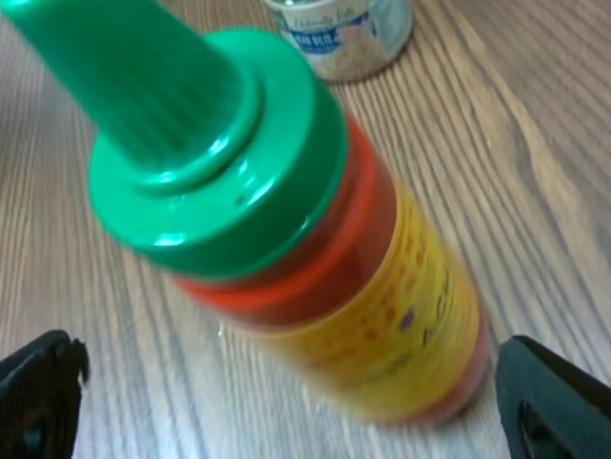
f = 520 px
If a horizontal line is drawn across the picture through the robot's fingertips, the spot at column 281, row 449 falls below it.
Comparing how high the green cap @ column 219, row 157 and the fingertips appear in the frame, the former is higher.
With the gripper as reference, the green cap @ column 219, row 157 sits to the left.
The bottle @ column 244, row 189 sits 4 cm from the gripper's fingertips.
